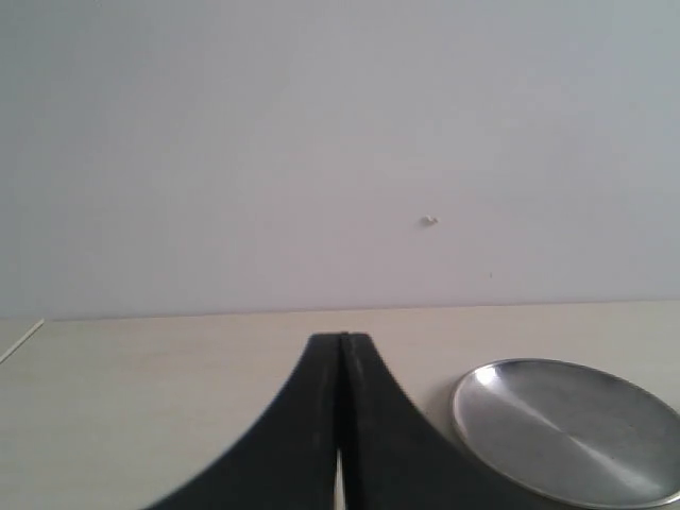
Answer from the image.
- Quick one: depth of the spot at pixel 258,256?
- It's about 682mm away.
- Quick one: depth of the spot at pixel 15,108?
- It's about 605mm away.
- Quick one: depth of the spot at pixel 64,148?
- It's about 623mm away.
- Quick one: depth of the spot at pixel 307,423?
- It's about 79mm away.
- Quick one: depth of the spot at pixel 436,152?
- It's about 649mm away.
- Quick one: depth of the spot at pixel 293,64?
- It's about 604mm away.
